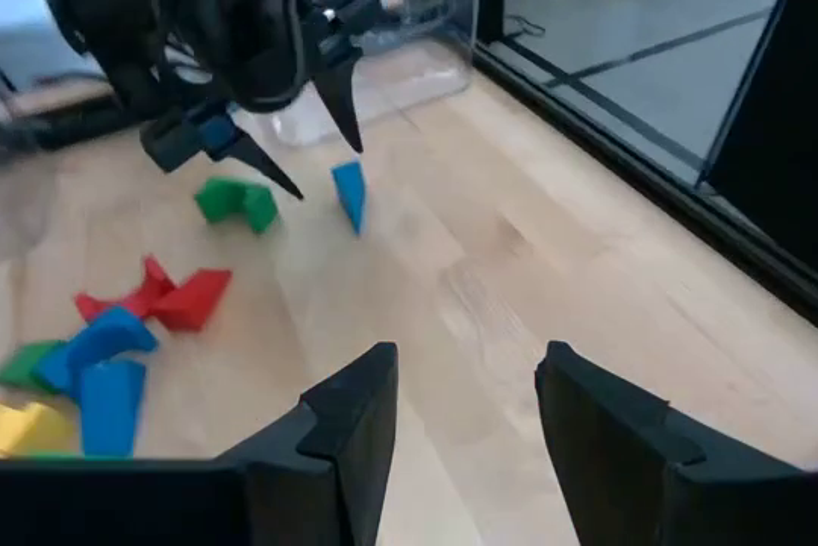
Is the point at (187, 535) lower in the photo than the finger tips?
Yes.
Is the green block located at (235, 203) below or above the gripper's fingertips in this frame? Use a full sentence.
In the frame, the green block located at (235, 203) is above the gripper's fingertips.
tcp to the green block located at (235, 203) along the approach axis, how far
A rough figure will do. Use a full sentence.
The along-axis distance from the fingertips to the green block located at (235, 203) works out to 33cm.
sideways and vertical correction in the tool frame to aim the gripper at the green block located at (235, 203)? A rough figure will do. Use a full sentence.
To line the gripper up with the green block located at (235, 203) in its own frame, it should move 18cm to the left and 4cm down.
